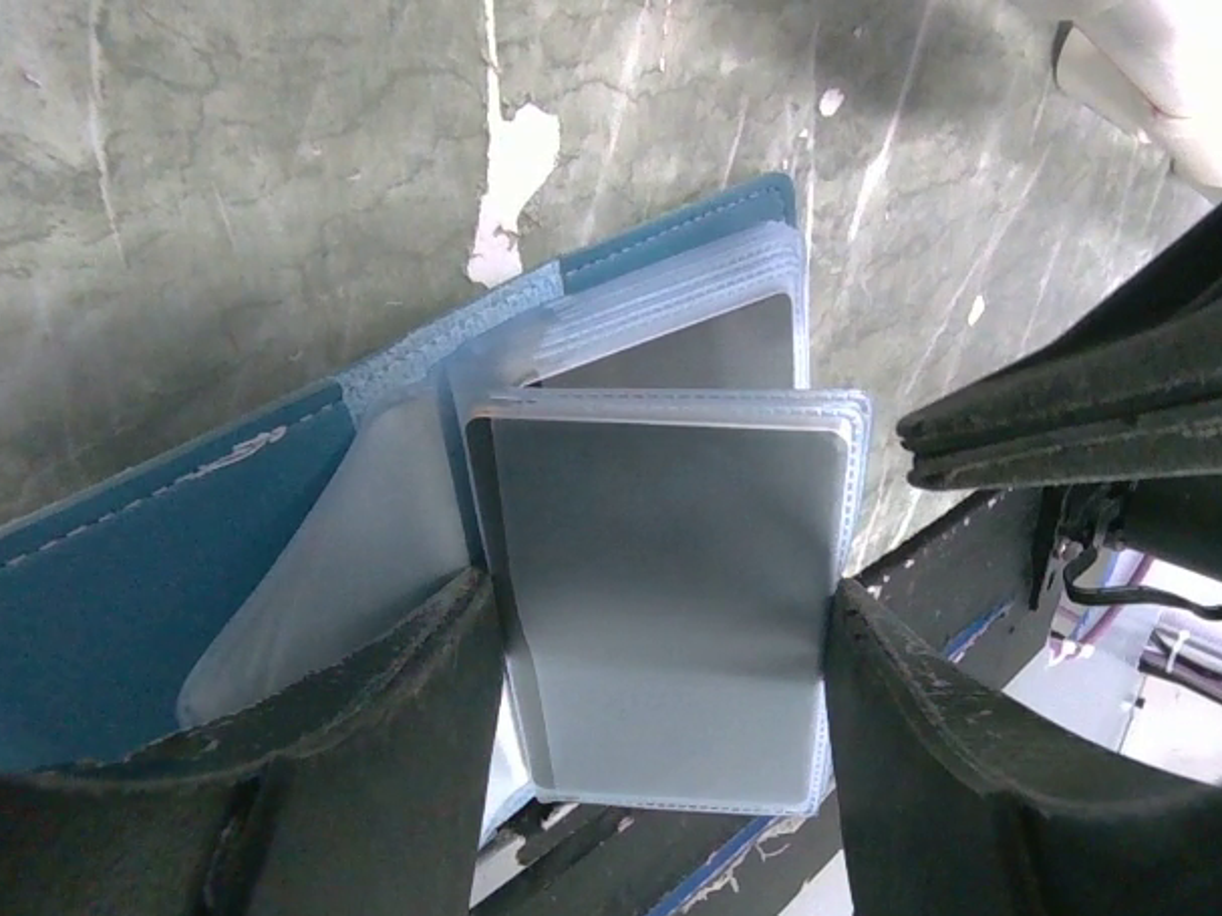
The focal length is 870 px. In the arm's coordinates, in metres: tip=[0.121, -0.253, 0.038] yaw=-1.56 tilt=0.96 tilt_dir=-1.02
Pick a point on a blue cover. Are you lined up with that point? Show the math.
Blue cover: at (29, 643)
Where the gripper would land if lowered straight down: (670, 590)
Error right in the image ≈ -0.081 m
Error up in the image ≈ 0.022 m, ignoring height (the point only appears below the landing spot because of the viewpoint)
Image right, in the arm's axes = (cos(yaw), sin(yaw)) = (cos(-1.56), sin(-1.56)) = (0.011, -1.000)
Image up, in the arm's axes = (-sin(yaw), cos(yaw)) = (1.000, 0.011)
Move = error right × image right + error up × image up = -0.081 × (0.011, -1.000) + 0.022 × (1.000, 0.011) = (0.021, 0.081) m
Target = tip + move = (0.121, -0.253) + (0.021, 0.081) = (0.142, -0.172) m
Distance to move = √(0.021² + 0.081²) = 0.084 m
Lined up (within 0.02 m)? 0.084 ≥ 0.02, so no
